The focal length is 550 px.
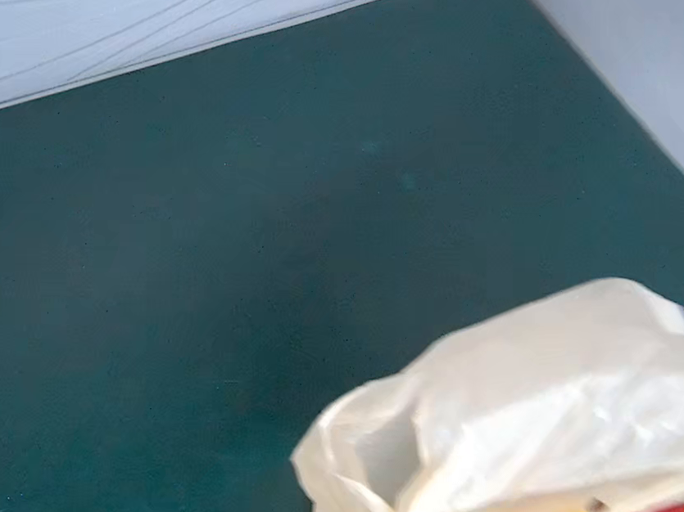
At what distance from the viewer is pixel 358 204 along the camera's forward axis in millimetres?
446

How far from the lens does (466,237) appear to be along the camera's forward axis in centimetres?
46.8

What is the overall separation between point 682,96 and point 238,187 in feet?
1.58

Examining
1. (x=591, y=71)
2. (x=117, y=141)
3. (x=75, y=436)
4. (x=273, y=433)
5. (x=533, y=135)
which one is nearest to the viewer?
(x=75, y=436)

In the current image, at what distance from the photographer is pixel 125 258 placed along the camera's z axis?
1.178ft

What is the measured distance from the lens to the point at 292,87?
482mm

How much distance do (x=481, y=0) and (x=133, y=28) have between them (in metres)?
0.38

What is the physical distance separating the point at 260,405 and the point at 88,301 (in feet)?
0.41

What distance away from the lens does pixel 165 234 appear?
0.38 meters

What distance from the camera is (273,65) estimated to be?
1.590 ft

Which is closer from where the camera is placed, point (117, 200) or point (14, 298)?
point (14, 298)

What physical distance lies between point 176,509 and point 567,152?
1.525 feet

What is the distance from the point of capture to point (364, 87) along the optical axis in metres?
0.51

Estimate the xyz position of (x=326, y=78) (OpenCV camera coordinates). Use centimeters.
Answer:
(-1.7, -14.3, 49.9)

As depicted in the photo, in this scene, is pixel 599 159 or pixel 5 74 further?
pixel 599 159

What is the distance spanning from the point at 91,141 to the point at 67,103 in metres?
0.04

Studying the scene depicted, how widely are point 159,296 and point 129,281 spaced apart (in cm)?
2.2

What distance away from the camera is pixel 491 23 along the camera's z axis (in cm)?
61.6

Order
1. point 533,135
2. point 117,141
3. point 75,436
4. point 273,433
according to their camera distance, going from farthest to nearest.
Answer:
point 533,135 > point 117,141 > point 273,433 > point 75,436

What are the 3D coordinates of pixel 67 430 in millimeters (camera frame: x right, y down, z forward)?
(-160, 95, 298)

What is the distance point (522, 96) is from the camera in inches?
22.77

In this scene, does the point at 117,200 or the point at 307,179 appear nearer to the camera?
the point at 117,200

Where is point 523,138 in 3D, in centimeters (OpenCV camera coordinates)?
(16.8, -10.1, 54.9)
